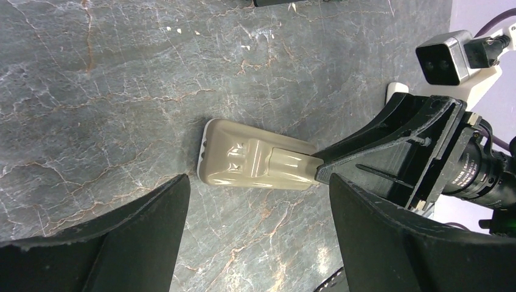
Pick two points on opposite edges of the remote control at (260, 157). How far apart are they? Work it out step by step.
Physical size: about 4.6 cm
Edge pixels: (255, 186), (266, 131)
Apparent size = sqrt((266 - 255)^2 + (186 - 131)^2) = 56 px
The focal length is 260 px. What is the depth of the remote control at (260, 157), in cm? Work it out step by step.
Distance = focal length * physical size / apparent size = 260 * 4.6 / 56 = 21.4 cm
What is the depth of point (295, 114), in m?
0.267
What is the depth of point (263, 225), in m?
0.256
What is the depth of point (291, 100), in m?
0.260
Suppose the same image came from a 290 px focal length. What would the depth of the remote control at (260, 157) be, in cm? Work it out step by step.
Distance = focal length * physical size / apparent size = 290 * 4.6 / 56 = 23.8 cm
